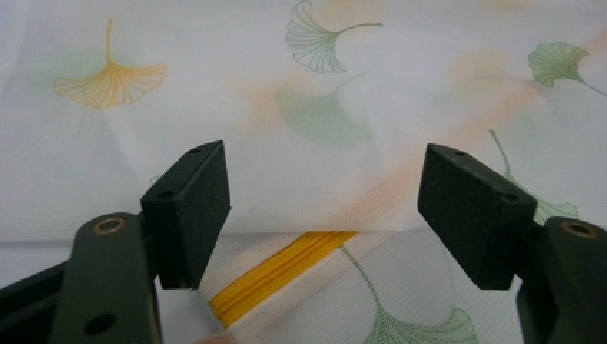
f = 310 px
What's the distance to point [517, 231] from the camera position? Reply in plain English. Depth: 7.6 cm.
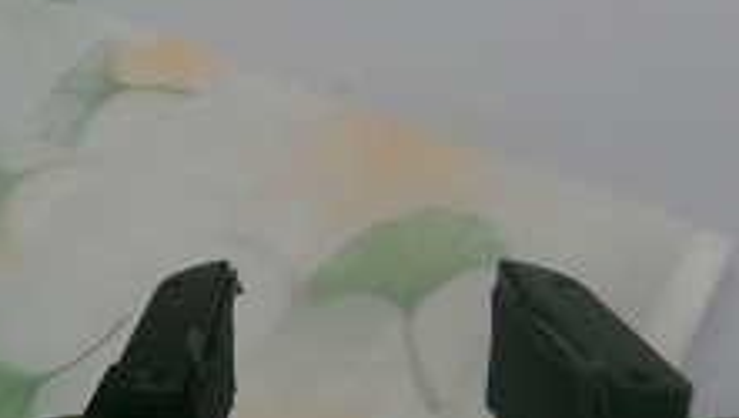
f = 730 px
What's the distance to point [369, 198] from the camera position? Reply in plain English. Depth: 23.5 cm.
